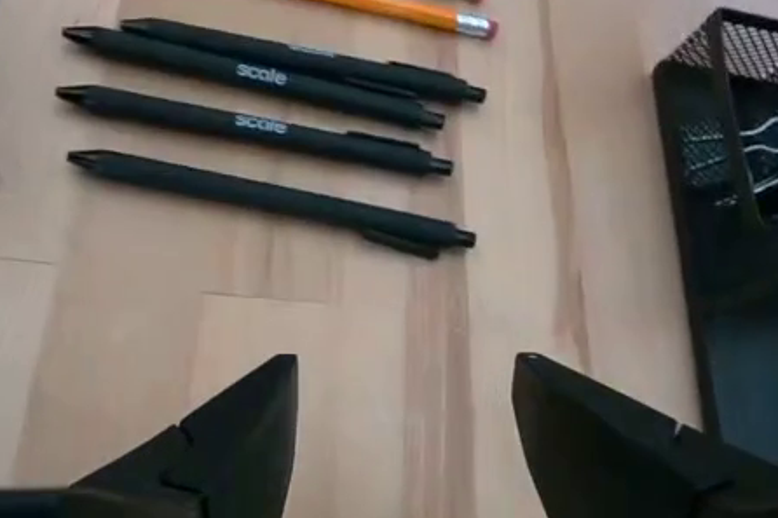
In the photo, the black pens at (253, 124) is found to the left of the gripper.
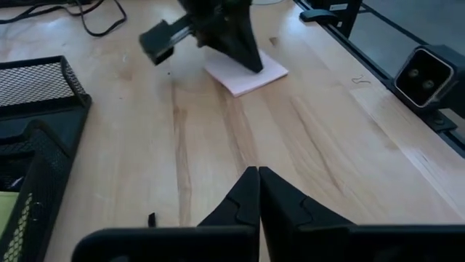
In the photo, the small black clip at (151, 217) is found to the left of the gripper.
